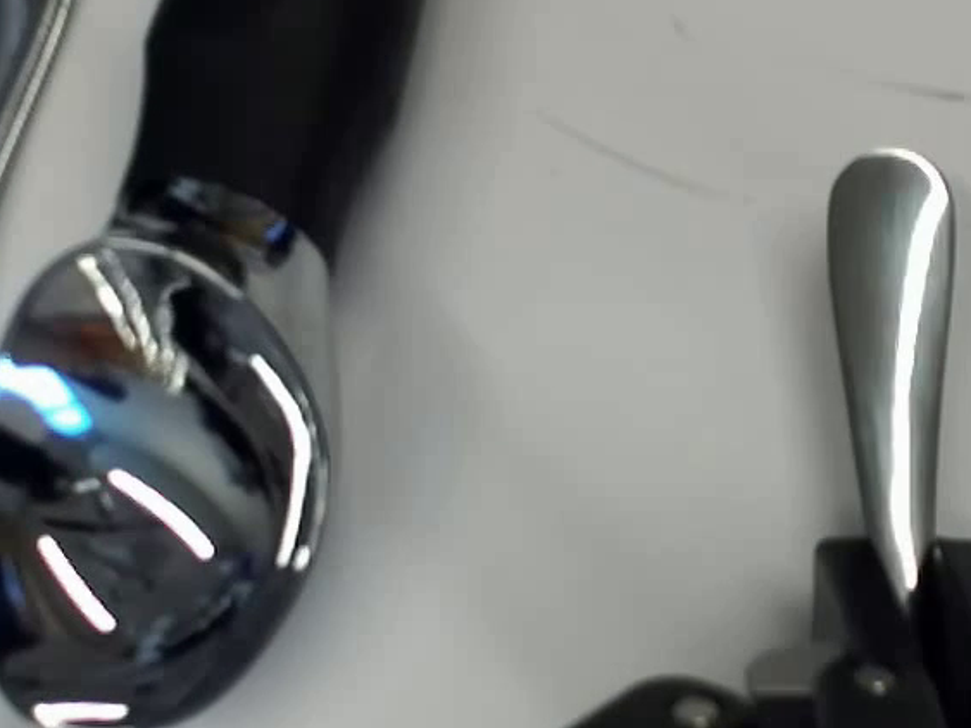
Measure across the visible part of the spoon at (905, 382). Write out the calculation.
Physical span ≈ 1.3 cm
Endpoints: (844, 382), (942, 382)
Span in pixels = 942 - 844 = 98 px
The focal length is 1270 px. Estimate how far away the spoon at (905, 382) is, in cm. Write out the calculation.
Distance from the camera = focal length * physical span / span in pixels = 1270 * 1.3 / 98 = 16.8 cm
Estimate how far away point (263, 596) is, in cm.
16.1
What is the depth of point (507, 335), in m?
0.190
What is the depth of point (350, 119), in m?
0.177
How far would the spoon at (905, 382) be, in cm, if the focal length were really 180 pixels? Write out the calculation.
Distance from the camera = focal length * physical span / span in pixels = 180 * 1.3 / 98 = 2.4 cm
